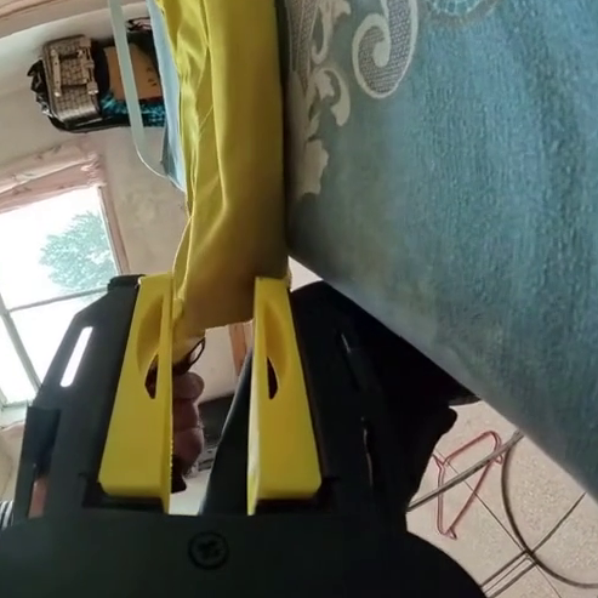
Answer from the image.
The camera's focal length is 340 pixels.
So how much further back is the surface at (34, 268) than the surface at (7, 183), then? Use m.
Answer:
0.68 metres.
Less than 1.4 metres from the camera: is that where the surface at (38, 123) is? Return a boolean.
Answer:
False
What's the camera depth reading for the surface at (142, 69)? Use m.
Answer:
1.73 metres.
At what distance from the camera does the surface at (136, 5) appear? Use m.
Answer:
1.32 metres.
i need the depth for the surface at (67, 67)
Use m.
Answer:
1.42 metres.
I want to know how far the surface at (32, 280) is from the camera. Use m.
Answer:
2.76 metres.
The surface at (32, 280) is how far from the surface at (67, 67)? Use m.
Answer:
2.32 metres.
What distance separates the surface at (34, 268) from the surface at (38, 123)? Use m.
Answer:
1.51 metres.
